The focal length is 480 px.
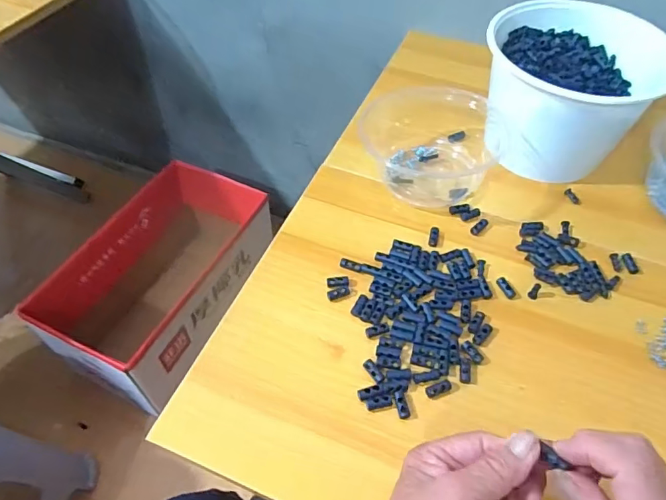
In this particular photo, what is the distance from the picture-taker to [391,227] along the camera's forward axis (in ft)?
1.42

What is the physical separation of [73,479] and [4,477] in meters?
0.12

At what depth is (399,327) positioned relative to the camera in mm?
368

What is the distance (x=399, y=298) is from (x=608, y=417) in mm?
167

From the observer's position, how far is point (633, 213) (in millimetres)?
437

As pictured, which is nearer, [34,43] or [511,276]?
[511,276]

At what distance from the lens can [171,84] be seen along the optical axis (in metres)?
0.90

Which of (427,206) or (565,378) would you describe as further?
(427,206)

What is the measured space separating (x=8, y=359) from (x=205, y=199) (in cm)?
44.5

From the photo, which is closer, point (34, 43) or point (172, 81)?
point (172, 81)

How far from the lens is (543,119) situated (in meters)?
0.41

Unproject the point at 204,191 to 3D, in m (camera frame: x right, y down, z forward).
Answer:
(-0.238, -0.108, 0.903)

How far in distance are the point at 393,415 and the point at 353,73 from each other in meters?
0.53

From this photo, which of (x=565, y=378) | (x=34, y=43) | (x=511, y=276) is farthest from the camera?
(x=34, y=43)

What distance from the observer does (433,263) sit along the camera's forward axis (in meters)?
0.40

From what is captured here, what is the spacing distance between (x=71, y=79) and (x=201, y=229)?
0.44 m

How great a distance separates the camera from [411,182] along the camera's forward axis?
0.46m

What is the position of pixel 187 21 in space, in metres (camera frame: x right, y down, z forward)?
(-0.228, -0.358, 0.762)

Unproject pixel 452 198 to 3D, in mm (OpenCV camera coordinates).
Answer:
(112, -48, 449)

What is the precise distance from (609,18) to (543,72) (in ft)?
0.28

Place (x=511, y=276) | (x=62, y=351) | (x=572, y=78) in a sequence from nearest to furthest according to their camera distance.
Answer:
(x=511, y=276) < (x=572, y=78) < (x=62, y=351)

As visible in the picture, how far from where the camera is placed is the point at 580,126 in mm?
410

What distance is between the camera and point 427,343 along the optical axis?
0.36 metres
